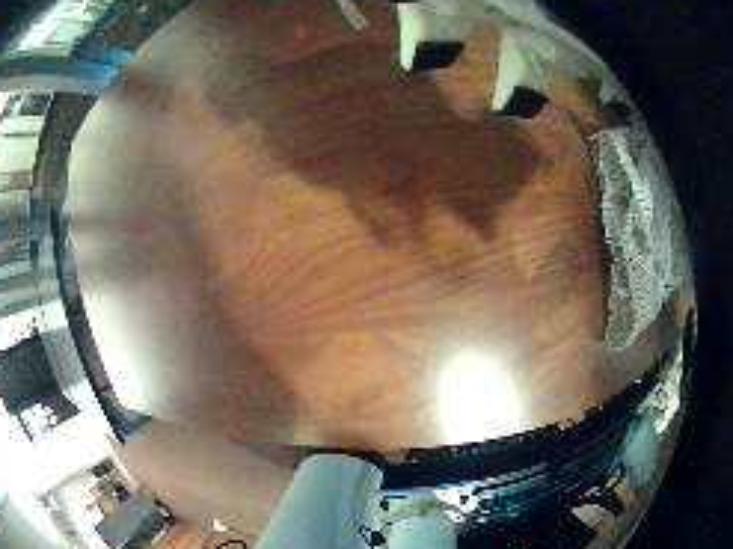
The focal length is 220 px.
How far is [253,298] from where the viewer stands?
15.1 centimetres

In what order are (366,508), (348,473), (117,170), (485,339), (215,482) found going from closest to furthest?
(485,339), (117,170), (366,508), (348,473), (215,482)

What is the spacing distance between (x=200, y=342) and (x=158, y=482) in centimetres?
442.2

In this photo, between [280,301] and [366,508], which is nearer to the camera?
[280,301]

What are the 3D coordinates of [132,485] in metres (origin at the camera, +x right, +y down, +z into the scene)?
(-5.245, 4.992, 1.641)

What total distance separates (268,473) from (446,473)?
160.0 centimetres

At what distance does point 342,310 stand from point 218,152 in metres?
0.16

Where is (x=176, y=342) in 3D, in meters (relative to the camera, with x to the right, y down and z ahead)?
(-0.192, 0.066, 0.165)

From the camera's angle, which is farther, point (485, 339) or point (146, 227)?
point (146, 227)

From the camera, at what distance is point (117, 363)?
0.622ft

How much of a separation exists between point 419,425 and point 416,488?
0.16 m

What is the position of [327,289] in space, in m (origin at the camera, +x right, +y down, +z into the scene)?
(-0.025, 0.009, 0.145)

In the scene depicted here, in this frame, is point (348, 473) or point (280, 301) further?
point (348, 473)

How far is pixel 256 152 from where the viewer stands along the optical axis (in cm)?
14.1

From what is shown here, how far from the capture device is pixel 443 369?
0.14 m

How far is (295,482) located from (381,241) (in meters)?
1.19

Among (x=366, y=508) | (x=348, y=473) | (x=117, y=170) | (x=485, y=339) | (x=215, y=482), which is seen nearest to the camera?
(x=485, y=339)

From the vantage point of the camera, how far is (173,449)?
1196 mm

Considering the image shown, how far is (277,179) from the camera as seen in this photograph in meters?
0.14

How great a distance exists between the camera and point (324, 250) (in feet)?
0.47

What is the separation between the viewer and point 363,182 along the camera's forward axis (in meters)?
0.14

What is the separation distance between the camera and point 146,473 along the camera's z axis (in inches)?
56.18

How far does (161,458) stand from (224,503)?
3.290 ft
